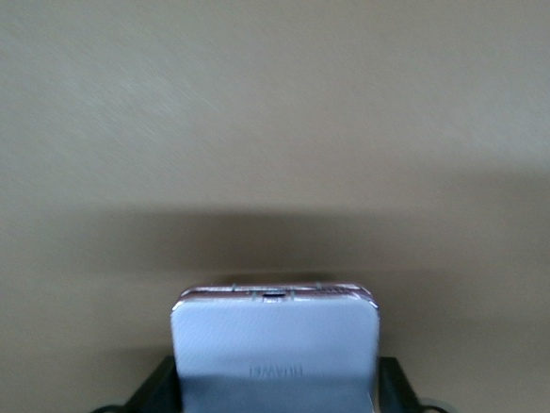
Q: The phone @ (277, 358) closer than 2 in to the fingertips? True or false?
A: true
